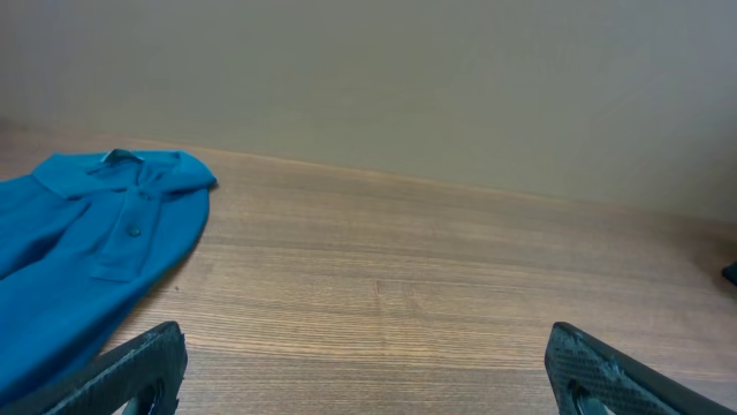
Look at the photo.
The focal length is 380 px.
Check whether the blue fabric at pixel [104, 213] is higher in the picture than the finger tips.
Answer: Yes.
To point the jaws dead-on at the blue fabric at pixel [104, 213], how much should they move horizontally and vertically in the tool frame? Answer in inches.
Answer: Left 10 in, then down 4 in.
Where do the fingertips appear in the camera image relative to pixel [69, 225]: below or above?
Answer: Below.
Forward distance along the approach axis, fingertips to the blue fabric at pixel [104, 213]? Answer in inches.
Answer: 10 in.
